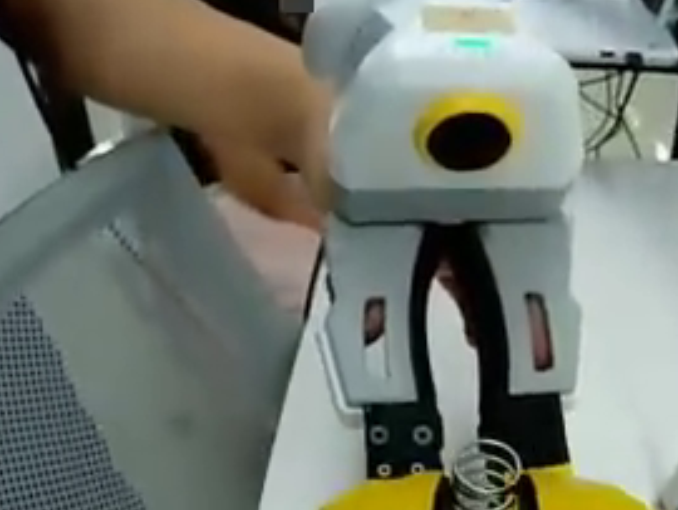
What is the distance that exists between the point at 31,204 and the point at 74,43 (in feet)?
0.321

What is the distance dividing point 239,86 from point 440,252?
13.0 cm

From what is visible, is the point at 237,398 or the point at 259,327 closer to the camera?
the point at 237,398

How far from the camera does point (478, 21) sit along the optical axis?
12.7 cm

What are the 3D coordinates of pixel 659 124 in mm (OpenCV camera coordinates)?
(1607, -684, 2309)

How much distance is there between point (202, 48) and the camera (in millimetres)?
248

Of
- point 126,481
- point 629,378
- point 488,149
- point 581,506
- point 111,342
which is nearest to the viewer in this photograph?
point 581,506

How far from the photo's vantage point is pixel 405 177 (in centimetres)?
14.7

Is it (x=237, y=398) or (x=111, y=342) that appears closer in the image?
(x=111, y=342)

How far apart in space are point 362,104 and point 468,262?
0.068 metres

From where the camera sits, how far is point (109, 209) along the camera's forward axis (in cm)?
27.2

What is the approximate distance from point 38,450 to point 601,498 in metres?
0.224

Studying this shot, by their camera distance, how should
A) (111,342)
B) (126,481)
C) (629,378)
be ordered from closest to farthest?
(126,481) → (111,342) → (629,378)

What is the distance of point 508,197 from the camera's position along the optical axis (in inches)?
5.96

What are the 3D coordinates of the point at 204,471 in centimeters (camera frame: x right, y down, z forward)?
(-7.9, 11.7, 27.3)

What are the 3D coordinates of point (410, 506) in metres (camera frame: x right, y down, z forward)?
(0.012, 0.048, 0.094)

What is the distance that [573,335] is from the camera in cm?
15.0

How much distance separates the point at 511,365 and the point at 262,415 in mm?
212

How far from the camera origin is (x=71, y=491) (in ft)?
0.672

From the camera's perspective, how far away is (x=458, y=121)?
0.127 metres

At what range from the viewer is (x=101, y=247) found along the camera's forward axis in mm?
266

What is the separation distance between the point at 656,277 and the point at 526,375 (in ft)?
0.947

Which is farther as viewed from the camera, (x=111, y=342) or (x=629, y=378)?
(x=629, y=378)
